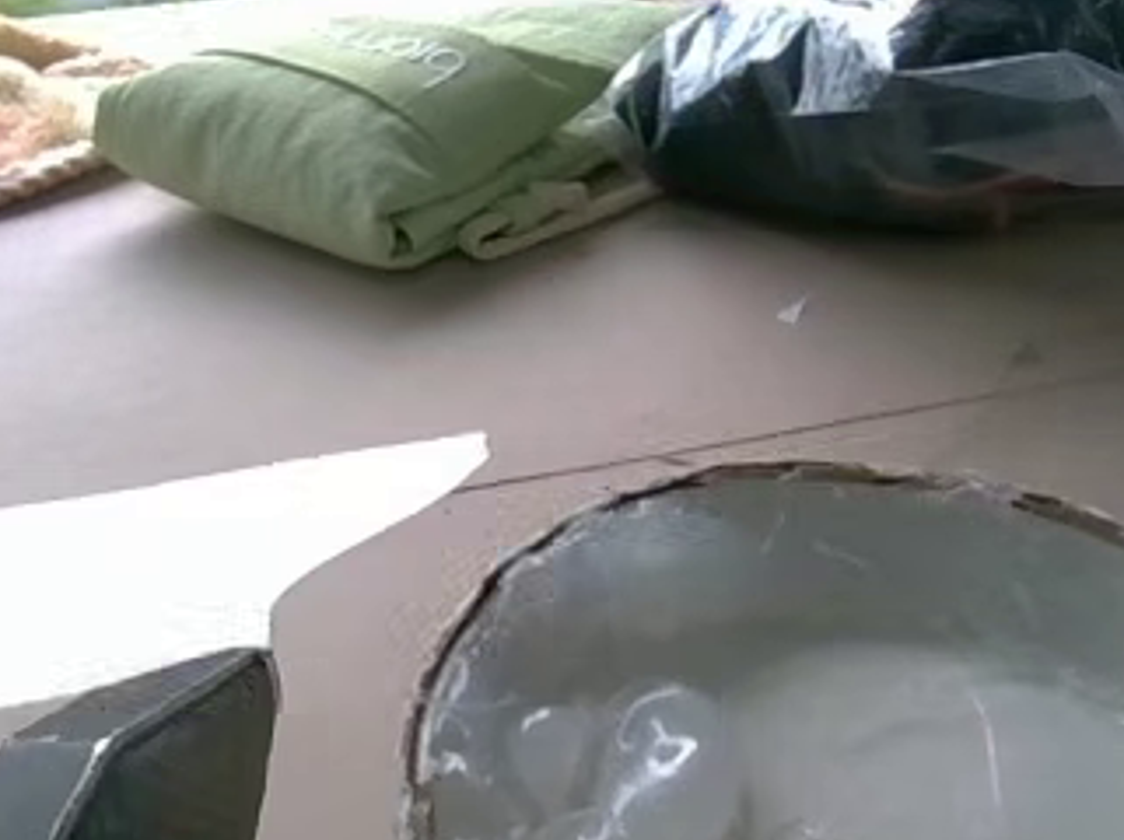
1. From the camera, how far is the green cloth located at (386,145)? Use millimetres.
310 mm
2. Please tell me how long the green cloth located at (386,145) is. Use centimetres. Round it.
13 cm
